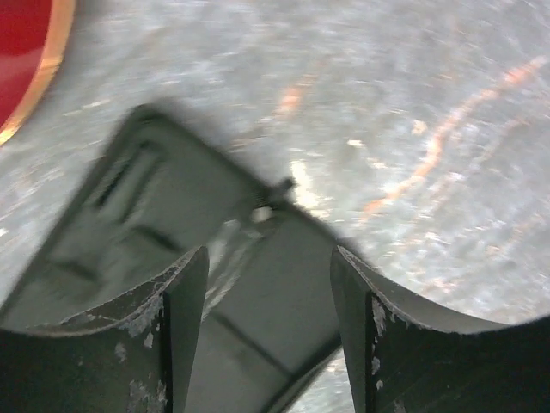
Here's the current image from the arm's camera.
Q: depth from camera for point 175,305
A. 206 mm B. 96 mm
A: B. 96 mm
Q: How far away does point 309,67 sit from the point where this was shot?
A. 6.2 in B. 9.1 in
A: B. 9.1 in
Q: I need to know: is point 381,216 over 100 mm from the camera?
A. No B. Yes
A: B. Yes
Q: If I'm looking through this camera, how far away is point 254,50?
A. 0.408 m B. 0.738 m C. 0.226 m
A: C. 0.226 m
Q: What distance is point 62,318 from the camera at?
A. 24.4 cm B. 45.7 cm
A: A. 24.4 cm
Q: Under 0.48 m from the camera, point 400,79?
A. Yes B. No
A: A. Yes
